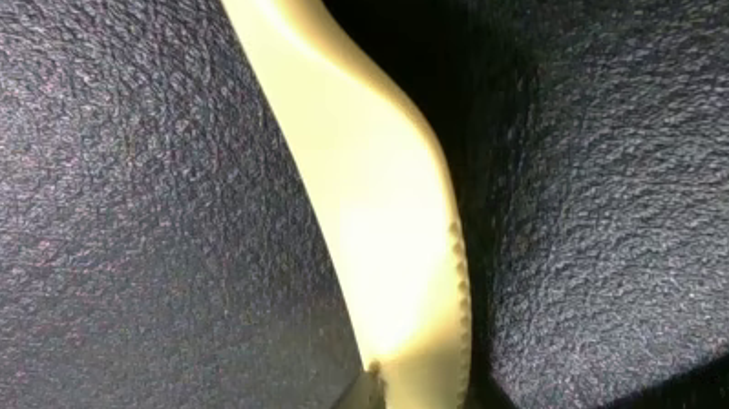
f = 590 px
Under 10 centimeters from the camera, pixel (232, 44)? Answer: Yes.
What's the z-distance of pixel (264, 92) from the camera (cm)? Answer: About 7.9 centimeters.
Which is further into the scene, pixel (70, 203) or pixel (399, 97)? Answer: Pixel (70, 203) is further away.
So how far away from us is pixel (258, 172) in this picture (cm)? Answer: About 8.5 centimeters.
